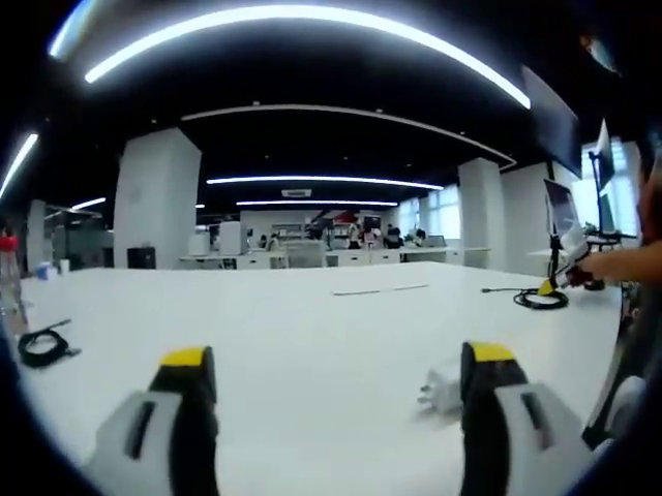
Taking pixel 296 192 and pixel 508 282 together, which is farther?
pixel 296 192

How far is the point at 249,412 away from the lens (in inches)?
5.37

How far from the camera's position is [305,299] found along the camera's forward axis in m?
0.54

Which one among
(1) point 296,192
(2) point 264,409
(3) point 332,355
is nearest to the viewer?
(2) point 264,409

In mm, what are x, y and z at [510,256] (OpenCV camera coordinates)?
(4172, 222, 3925)

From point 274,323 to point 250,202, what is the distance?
510.4 centimetres

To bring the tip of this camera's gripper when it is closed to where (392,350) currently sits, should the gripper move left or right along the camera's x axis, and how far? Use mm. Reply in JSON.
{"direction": "right", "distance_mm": 79}

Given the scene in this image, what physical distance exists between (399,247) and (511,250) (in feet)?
10.09

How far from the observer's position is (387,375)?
0.20 meters

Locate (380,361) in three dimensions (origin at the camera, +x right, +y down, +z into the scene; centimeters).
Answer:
(5.5, 13.7, 23.3)

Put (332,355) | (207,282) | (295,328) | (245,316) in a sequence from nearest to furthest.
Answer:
(332,355)
(295,328)
(245,316)
(207,282)

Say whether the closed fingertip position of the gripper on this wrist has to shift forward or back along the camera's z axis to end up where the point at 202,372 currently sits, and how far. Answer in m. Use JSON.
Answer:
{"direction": "back", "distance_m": 0.055}

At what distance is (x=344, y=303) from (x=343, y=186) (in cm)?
508.3

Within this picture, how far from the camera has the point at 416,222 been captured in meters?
6.03

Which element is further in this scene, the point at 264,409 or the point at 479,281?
the point at 479,281

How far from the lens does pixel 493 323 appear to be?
282 mm

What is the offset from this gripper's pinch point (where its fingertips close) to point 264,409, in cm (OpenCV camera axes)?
(-5.9, 9.2, 2.0)

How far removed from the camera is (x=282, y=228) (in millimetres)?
5134

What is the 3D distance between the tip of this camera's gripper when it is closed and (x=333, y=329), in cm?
23.7

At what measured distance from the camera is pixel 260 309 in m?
0.45

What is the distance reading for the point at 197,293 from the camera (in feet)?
1.81

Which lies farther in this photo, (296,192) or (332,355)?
(296,192)

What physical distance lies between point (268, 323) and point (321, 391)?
0.695 feet

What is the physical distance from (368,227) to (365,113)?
336.4cm

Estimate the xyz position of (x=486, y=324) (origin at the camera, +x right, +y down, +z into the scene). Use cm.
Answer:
(25.7, 13.1, 28.5)

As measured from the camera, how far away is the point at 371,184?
543.2cm

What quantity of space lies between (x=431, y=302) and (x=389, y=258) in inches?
94.54
